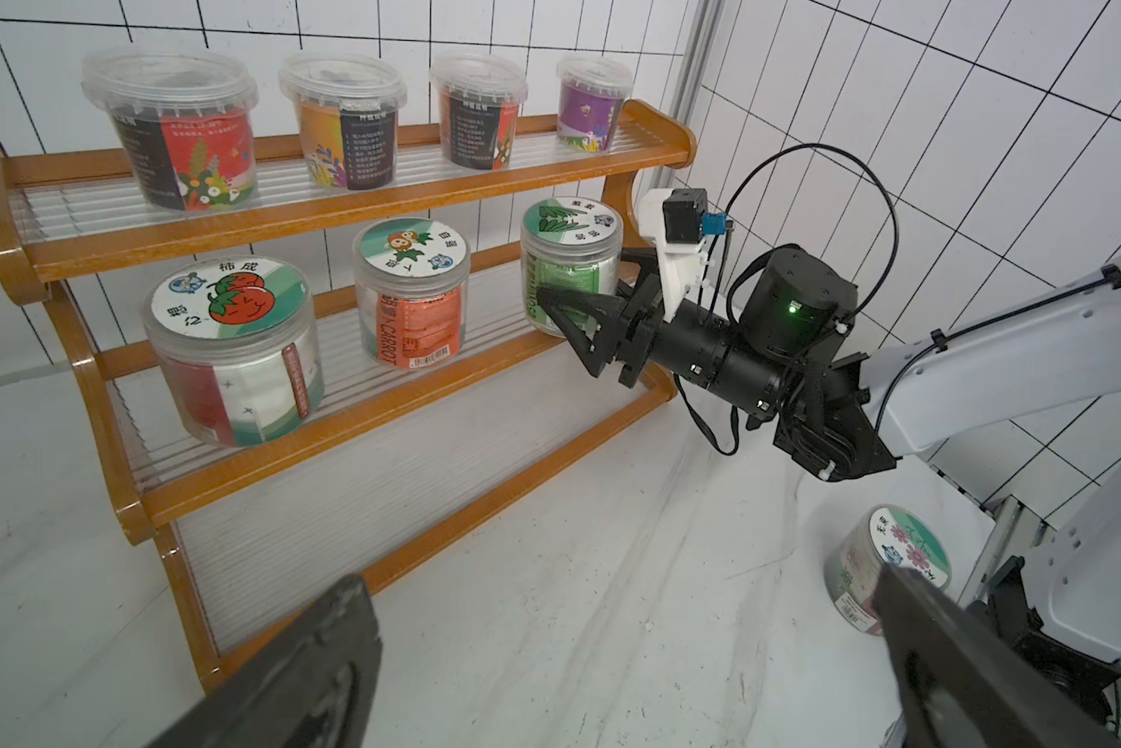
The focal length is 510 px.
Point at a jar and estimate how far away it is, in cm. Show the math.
Pixel: (411, 254)
Edges: (358, 299), (468, 287)
Size in the image = sqrt((468 - 358)**2 + (299 - 287)**2) = 111 px
Actual size ~ 7.6 cm
Distance = focal length * actual size / size in the image = 510 * 7.6 / 111 = 34.9 cm
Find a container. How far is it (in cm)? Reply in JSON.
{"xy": [179, 99], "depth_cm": 24.3}
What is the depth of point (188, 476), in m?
0.30
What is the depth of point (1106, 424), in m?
0.59
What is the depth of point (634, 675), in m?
0.42
